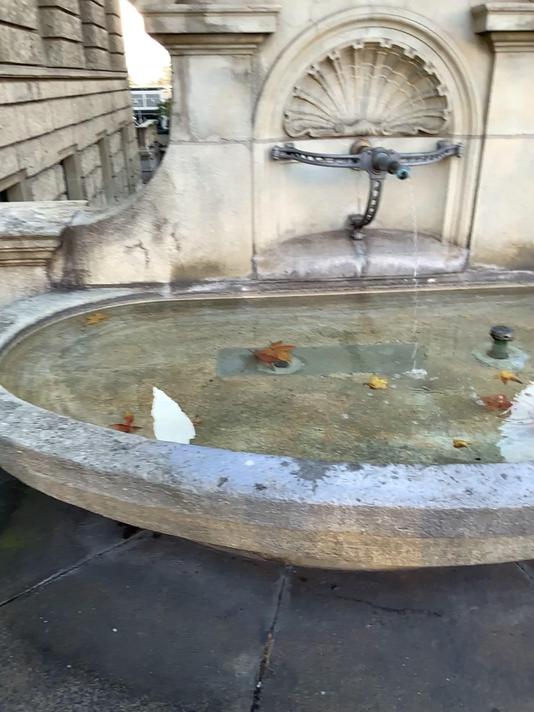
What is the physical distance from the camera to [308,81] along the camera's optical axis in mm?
2264

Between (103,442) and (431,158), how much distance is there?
164 cm

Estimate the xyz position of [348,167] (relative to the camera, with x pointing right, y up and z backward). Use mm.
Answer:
(324, 718, -2330)

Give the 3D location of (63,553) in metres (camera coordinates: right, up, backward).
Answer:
(-0.73, -0.75, -2.14)

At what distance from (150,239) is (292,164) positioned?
2.14 ft

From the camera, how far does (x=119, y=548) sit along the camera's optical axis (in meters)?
2.16

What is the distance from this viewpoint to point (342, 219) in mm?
2541

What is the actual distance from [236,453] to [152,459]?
193 mm

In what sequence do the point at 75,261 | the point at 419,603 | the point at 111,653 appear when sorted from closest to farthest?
the point at 111,653 < the point at 419,603 < the point at 75,261

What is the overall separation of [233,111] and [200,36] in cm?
28

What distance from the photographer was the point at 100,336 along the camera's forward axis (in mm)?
2379

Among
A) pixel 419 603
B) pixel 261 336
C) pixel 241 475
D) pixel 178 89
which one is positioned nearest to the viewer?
pixel 241 475

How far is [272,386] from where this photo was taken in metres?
2.79

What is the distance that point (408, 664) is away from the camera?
1730 millimetres

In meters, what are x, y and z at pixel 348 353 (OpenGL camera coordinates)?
(0.38, -0.02, -2.70)

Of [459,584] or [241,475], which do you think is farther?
[459,584]

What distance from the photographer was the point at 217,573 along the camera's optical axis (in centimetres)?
204

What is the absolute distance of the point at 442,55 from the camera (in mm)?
2221

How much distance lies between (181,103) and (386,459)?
1.57 metres

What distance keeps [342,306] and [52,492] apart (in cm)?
149

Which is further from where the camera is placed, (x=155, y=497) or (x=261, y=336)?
(x=261, y=336)

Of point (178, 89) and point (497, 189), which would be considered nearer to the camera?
point (178, 89)

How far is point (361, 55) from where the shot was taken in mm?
2250
